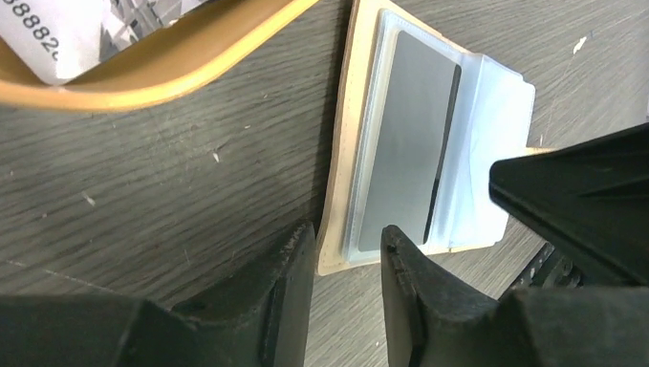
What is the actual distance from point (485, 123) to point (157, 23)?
0.559ft

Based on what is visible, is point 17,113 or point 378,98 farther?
point 378,98

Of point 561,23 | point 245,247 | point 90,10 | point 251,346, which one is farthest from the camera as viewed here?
point 561,23

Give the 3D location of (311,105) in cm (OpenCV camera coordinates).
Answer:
(-0.4, -2.7, 14.4)

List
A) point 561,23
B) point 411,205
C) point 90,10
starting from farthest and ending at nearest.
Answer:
point 561,23 > point 411,205 > point 90,10

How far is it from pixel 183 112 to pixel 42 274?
5.2 centimetres

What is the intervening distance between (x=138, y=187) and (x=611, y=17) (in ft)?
1.36

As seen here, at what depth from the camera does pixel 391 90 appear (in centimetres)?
16.5

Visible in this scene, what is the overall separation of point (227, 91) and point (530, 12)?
210 millimetres

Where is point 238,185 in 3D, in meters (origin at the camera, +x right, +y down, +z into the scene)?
(-0.027, 0.001, 0.131)

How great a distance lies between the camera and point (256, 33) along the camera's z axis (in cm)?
7.7

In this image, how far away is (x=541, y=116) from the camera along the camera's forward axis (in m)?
0.28

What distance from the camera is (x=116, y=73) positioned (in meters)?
0.09

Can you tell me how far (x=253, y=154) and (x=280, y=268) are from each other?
0.05 metres

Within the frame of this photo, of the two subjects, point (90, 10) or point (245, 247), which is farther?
point (245, 247)

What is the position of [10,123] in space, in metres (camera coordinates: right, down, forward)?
(-0.067, -0.013, 0.092)

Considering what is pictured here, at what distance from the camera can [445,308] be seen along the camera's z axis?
2.78 inches

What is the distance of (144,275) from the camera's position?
117mm

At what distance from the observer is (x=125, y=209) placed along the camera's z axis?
11.0 centimetres

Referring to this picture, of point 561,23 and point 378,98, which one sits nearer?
point 378,98

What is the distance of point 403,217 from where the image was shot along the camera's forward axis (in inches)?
7.31

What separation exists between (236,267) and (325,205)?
40 millimetres

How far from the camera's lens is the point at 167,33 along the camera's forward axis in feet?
0.32
